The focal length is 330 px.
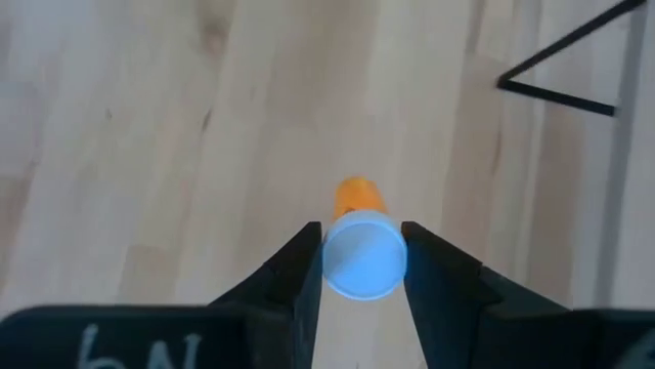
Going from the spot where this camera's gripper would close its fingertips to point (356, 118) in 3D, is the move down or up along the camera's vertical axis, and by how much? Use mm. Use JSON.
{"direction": "up", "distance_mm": 80}

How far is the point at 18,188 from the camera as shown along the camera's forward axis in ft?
0.944

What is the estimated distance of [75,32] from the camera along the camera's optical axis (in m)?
0.304

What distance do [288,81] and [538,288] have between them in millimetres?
320

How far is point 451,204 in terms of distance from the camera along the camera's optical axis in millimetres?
321

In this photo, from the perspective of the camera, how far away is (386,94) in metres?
0.325

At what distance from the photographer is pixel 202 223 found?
29.9 centimetres

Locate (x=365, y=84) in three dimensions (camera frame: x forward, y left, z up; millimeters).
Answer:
(325, -40, 96)

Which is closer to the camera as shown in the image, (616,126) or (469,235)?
(469,235)

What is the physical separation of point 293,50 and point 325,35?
0.121 ft

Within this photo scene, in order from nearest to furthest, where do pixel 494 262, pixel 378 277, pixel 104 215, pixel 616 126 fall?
pixel 378 277, pixel 104 215, pixel 494 262, pixel 616 126

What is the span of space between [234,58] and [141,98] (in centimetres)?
9.5

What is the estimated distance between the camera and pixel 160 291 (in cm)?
29.0

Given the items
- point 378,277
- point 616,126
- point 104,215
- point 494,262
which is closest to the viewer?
point 378,277

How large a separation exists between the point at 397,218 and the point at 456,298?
256 millimetres

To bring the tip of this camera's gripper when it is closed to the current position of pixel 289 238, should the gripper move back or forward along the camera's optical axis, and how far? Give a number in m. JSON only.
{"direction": "forward", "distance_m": 0.196}

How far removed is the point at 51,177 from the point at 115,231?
7.5 centimetres

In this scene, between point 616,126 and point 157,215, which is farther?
point 616,126

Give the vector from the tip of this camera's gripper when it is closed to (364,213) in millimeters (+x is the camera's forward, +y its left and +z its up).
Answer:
(-14, -1, 9)

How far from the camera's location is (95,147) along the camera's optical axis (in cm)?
29.7

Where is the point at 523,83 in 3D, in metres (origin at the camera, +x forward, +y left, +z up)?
(0.338, -0.206, 0.102)

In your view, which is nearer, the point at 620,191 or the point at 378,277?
the point at 378,277

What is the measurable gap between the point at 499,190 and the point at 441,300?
0.297 meters

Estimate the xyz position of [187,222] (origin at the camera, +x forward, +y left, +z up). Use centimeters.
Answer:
(29.8, 12.6, -3.8)

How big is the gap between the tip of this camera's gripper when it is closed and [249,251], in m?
0.213

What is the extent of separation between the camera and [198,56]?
313 millimetres

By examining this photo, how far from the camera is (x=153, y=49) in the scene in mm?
309
